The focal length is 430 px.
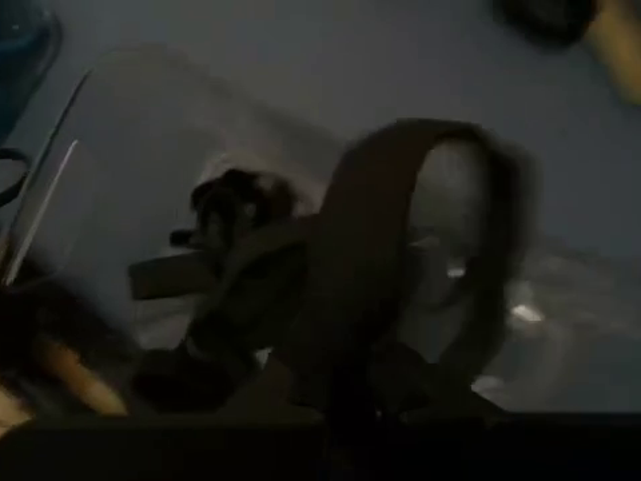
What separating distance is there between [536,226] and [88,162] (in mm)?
280

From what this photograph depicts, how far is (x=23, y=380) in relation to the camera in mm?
267

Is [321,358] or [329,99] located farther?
[329,99]

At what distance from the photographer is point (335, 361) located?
0.078m

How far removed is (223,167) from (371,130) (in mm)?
93

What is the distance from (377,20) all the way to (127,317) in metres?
0.240

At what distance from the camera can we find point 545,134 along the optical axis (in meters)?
0.232

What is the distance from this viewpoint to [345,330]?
80 millimetres

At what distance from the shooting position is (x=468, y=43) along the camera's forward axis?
0.793ft

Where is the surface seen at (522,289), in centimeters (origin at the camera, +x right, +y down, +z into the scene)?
(10.4, 2.5, 23.0)

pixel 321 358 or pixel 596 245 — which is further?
pixel 596 245

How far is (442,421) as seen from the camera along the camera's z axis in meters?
0.048

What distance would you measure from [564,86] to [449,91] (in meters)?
0.057

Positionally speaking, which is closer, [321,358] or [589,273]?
[321,358]

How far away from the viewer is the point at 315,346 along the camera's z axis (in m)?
0.076

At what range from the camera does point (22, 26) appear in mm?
282

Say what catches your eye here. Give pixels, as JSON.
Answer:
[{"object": "black rubber band", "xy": [423, 241]}]

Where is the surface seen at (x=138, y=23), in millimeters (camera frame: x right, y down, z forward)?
(-123, -146, 283)
